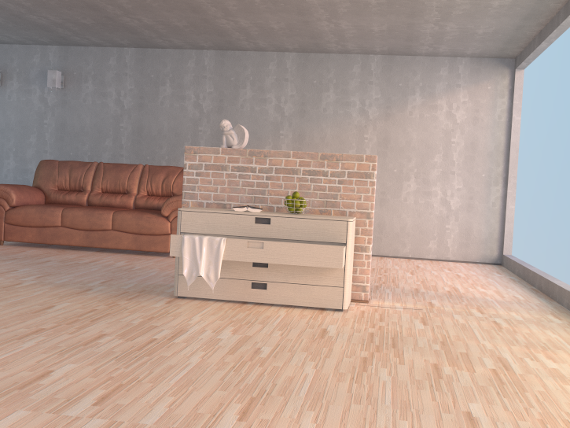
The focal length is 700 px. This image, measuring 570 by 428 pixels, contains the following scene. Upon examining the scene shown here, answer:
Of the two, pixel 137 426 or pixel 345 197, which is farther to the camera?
pixel 345 197

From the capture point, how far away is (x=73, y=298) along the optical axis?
4.52 meters

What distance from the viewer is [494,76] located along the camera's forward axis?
8.32m

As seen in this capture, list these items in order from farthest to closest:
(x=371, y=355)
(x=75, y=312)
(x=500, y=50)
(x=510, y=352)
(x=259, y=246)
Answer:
1. (x=500, y=50)
2. (x=259, y=246)
3. (x=75, y=312)
4. (x=510, y=352)
5. (x=371, y=355)

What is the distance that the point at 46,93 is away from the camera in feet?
30.1

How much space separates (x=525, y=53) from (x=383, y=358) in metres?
5.37

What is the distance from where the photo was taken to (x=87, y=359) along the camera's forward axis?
119 inches

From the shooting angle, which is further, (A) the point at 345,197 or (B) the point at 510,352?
(A) the point at 345,197

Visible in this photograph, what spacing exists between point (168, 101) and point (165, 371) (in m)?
6.45

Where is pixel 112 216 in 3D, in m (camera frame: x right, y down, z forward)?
(-1.79, 0.03, 7.27)

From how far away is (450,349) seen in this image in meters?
3.63

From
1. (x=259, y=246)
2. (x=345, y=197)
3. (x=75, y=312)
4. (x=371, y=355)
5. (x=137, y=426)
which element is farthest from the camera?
(x=345, y=197)

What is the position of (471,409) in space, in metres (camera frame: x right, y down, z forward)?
(0.70, 0.74, 2.62)

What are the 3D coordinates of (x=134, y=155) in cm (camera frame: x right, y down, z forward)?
(-195, -76, 903)

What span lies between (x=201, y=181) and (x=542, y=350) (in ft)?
8.63

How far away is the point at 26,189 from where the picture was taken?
25.5ft

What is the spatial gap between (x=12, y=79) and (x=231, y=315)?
21.2 feet

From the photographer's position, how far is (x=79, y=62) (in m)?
9.10

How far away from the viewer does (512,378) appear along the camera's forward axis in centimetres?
312

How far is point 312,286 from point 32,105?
241 inches

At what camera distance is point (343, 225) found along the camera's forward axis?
454 centimetres

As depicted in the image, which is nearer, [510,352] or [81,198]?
[510,352]

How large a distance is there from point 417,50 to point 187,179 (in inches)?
161
